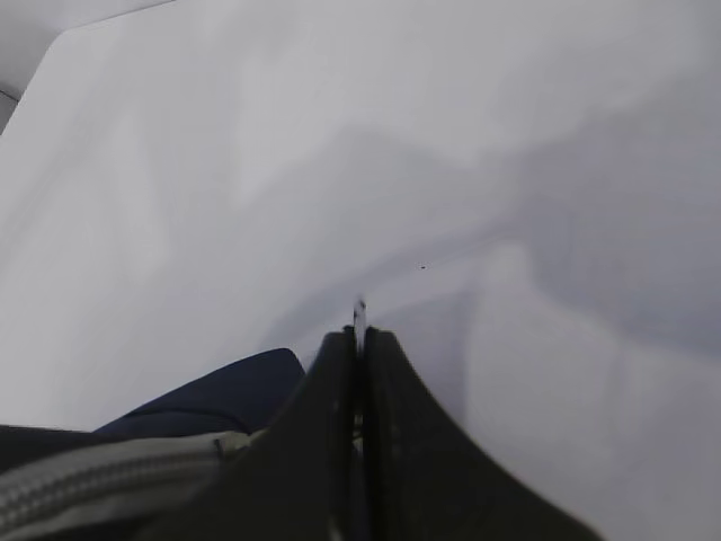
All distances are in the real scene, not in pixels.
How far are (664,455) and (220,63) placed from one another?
385 millimetres

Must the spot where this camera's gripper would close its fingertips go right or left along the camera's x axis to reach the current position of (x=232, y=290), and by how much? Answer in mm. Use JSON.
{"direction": "left", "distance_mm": 74}

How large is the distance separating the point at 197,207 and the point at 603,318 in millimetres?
267

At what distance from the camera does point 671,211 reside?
19.8cm

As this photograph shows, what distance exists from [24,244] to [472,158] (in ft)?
1.435

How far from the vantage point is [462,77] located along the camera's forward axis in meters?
0.279

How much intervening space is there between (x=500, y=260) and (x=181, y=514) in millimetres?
186

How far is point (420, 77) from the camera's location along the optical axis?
0.297 meters

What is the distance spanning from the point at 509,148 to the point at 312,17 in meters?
0.199

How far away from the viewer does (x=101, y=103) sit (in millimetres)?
526

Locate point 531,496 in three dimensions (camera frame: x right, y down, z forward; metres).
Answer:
(0.019, 0.028, 0.064)

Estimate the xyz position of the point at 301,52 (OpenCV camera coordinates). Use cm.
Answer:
(-4.1, -13.1, 36.9)

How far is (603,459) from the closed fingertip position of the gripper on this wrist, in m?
0.108

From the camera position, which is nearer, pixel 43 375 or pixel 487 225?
pixel 487 225

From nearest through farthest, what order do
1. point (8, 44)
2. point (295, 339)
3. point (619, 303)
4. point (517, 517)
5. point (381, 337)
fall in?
point (517, 517) → point (381, 337) → point (619, 303) → point (295, 339) → point (8, 44)

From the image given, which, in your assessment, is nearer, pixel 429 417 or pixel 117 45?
pixel 429 417

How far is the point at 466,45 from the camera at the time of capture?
0.286 meters

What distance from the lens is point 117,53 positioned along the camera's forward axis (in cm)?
54.9

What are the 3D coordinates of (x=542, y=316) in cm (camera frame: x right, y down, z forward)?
(6.8, 2.5, 21.0)

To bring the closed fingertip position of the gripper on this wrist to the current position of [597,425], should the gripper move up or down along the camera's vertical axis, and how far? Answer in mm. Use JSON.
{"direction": "down", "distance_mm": 33}

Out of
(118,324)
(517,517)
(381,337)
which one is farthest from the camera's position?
(118,324)

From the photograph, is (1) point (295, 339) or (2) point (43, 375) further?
(2) point (43, 375)

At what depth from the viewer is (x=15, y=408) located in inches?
15.89

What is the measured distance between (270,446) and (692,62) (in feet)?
0.718

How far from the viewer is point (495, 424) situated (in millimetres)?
205

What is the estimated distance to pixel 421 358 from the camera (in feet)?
0.763

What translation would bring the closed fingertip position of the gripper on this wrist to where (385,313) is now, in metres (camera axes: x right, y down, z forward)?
(0.012, 0.004, 0.131)
